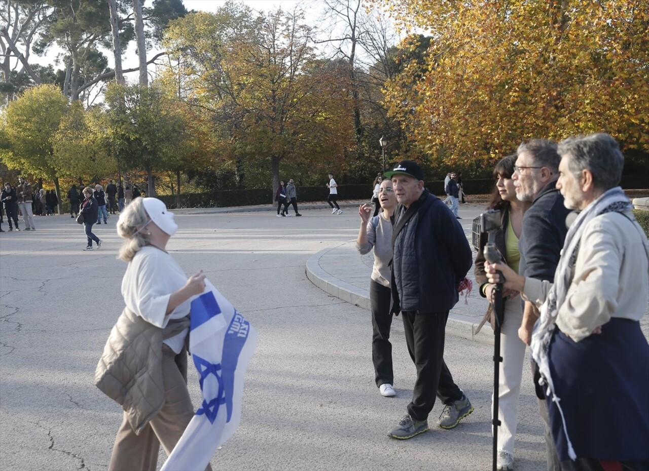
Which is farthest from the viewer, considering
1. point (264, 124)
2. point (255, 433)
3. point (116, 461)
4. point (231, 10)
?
point (231, 10)

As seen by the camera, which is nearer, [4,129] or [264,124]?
[264,124]

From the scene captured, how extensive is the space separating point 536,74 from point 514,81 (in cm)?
58

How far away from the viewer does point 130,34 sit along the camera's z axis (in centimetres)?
5272

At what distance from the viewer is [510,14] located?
1841 centimetres

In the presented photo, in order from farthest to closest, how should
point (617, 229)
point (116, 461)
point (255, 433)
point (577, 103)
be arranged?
point (577, 103), point (255, 433), point (116, 461), point (617, 229)

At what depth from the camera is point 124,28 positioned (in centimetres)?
5231

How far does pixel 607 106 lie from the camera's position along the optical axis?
1727 centimetres

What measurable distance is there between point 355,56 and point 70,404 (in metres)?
43.2

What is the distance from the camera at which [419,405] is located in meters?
4.41

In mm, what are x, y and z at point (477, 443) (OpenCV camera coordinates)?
(1012, 1374, 4363)

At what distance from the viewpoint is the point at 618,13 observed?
16109 mm

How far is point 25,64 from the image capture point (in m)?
55.1

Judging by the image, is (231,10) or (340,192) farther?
(231,10)

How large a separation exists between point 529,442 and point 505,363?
67 centimetres

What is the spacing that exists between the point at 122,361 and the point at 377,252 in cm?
275

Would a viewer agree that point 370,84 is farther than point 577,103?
Yes

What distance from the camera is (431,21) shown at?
67.8 feet

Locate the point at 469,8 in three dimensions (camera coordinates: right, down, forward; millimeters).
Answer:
(4069, -6356, 18516)

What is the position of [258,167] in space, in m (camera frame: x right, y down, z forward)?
(-4.28, -4.41, 43.09)

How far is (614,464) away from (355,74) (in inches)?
1736

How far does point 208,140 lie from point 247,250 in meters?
26.9

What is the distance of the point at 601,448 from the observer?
2.46 meters
